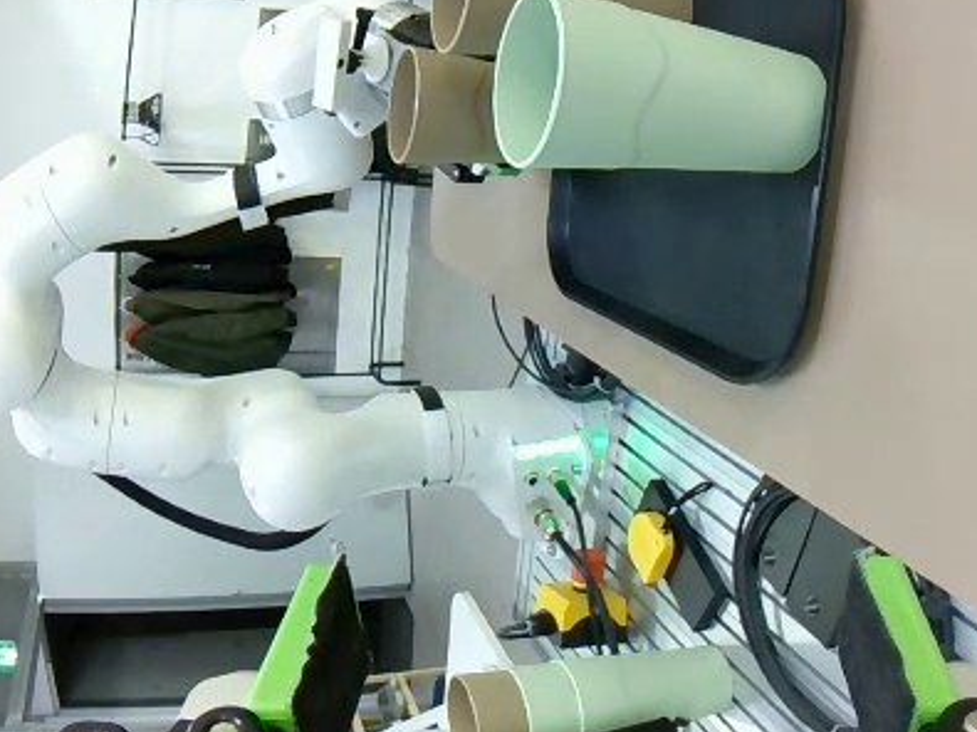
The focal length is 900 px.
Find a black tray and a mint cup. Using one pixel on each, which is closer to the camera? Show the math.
Black tray: at (691, 258), depth ≈ 57.5 cm
Mint cup: at (604, 85), depth ≈ 38.2 cm
Depths: 38.2 < 57.5
Answer: mint cup
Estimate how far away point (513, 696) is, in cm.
69.2
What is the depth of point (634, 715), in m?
0.719
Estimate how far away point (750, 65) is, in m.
0.426
